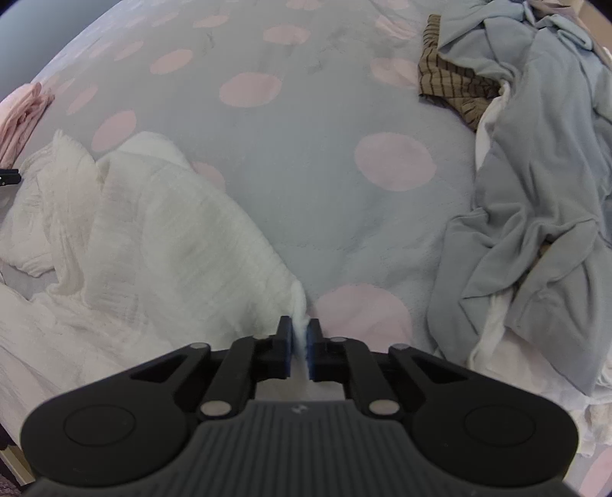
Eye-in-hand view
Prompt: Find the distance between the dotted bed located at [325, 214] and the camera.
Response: 0.218 m

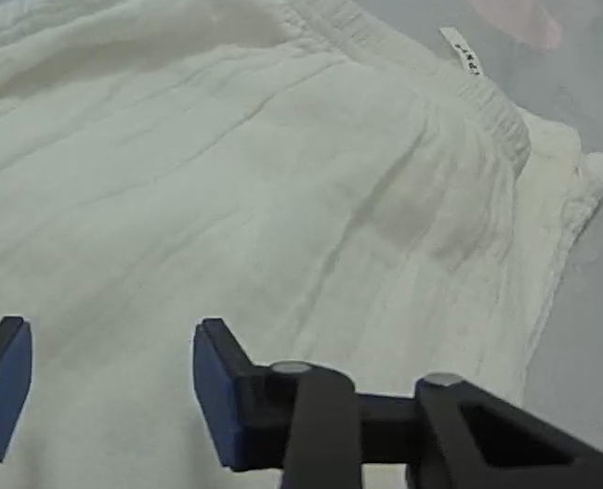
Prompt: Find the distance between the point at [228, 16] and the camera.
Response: 0.268 m

